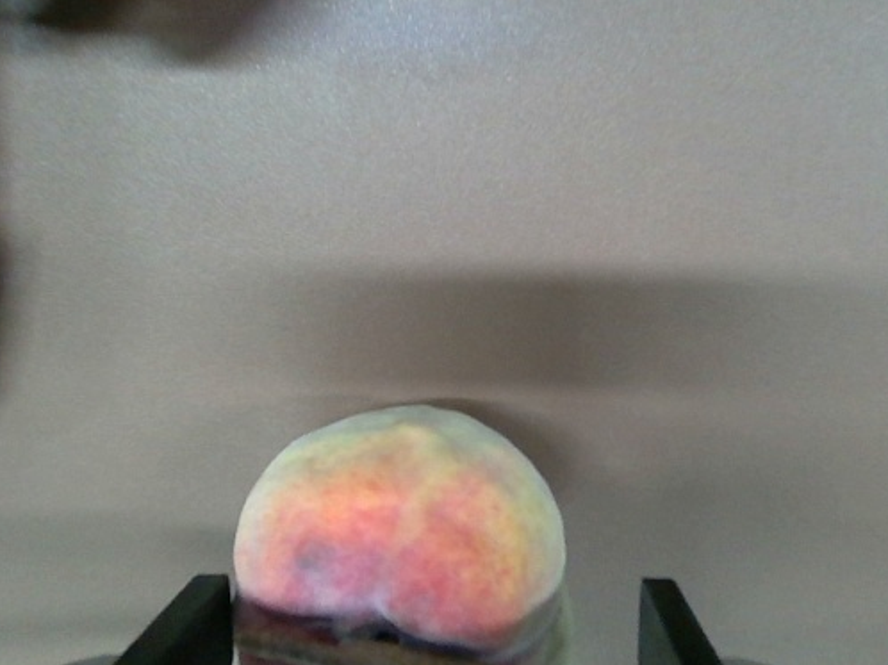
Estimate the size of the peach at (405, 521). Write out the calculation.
True size ~ 6.9 cm
Edge pixels: (250, 492), (563, 552)
Size in the image = sqrt((563 - 250)**2 + (552 - 492)**2) = 319 px
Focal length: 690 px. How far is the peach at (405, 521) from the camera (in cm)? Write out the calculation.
Distance = focal length * true size / size in the image = 690 * 6.9 / 319 = 14.9 cm
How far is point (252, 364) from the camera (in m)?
0.181
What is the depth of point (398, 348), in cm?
18.1
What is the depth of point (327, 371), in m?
0.182
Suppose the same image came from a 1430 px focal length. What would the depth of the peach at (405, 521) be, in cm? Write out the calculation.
Distance = focal length * true size / size in the image = 1430 * 6.9 / 319 = 30.9 cm
